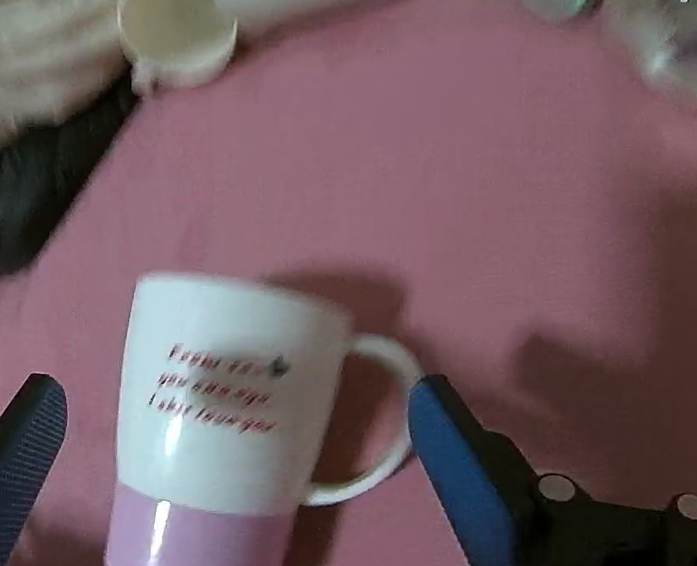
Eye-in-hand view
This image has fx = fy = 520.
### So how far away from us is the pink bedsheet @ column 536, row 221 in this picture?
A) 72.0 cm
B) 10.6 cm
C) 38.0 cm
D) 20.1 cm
D)

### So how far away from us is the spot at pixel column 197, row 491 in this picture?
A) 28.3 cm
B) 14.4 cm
B)

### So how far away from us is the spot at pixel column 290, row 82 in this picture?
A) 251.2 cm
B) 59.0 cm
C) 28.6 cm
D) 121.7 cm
C)

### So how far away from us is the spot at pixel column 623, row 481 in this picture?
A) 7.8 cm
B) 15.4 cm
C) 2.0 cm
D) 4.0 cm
B)

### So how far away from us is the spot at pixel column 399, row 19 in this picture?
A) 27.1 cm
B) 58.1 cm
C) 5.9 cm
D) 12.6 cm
A)

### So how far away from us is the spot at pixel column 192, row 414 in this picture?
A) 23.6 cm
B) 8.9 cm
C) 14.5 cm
C)

